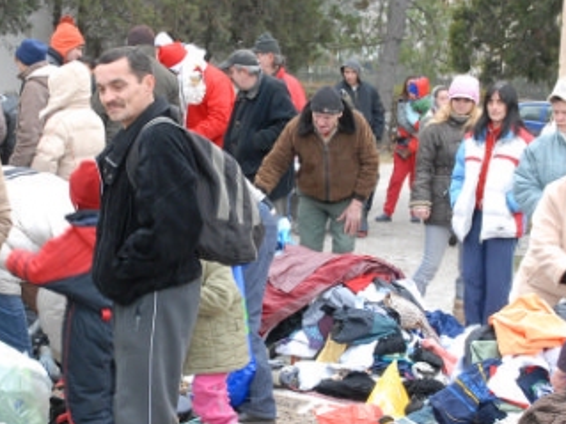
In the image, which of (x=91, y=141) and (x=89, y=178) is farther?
(x=91, y=141)

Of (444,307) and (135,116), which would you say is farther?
(444,307)

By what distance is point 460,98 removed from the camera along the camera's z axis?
9.92 metres

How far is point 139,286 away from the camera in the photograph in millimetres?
5157

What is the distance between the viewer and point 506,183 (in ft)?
28.6

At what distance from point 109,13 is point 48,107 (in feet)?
33.5

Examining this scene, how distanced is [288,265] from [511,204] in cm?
139

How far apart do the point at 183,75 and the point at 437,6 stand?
66.3 ft

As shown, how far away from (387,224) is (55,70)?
6552 millimetres

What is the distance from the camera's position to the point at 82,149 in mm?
8829

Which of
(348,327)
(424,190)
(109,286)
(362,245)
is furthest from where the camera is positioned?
(362,245)

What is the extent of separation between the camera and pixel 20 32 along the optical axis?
62.6 feet

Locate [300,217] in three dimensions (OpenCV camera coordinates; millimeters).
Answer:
(122, 38, 10011)

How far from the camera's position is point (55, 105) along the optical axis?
29.0ft

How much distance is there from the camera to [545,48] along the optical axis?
60.4 ft

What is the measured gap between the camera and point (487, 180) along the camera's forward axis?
8.80 m

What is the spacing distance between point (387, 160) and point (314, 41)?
4.00 m

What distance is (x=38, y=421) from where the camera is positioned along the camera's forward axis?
574cm

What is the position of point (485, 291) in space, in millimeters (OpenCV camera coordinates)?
(1239, 491, 8885)

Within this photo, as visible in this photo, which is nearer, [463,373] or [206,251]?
[206,251]

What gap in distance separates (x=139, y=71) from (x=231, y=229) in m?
0.66

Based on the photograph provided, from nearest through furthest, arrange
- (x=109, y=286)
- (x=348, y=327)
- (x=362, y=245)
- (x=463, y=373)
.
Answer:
1. (x=109, y=286)
2. (x=463, y=373)
3. (x=348, y=327)
4. (x=362, y=245)

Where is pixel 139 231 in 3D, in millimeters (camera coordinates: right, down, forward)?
(-511, 69, 5091)
